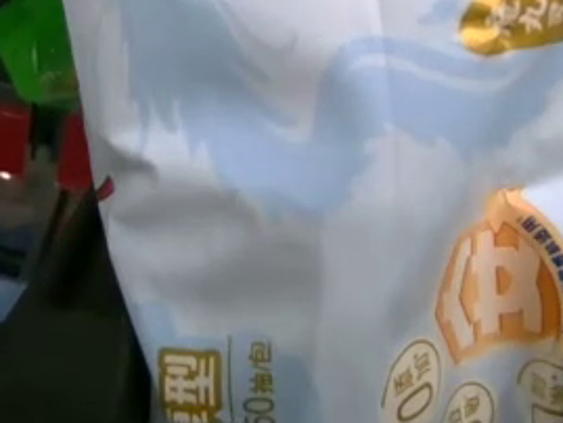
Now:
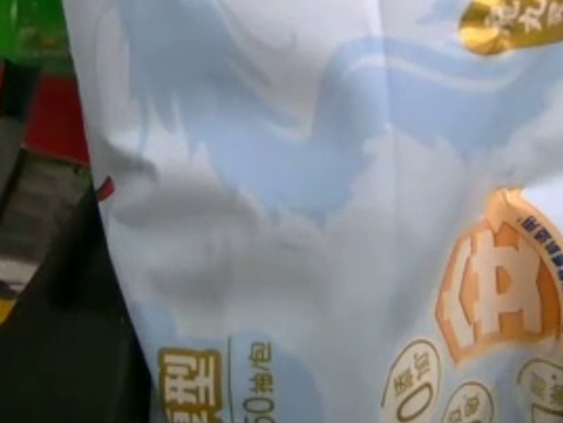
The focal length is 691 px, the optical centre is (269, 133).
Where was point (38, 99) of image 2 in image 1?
[66, 141]
